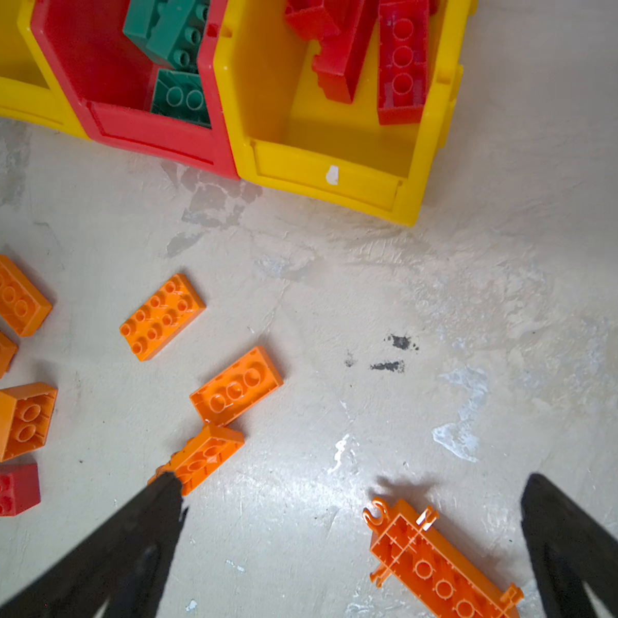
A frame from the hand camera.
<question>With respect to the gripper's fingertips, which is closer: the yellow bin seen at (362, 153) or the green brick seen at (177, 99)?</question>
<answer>the yellow bin</answer>
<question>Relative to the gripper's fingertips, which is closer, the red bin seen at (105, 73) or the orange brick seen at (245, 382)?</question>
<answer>the orange brick</answer>
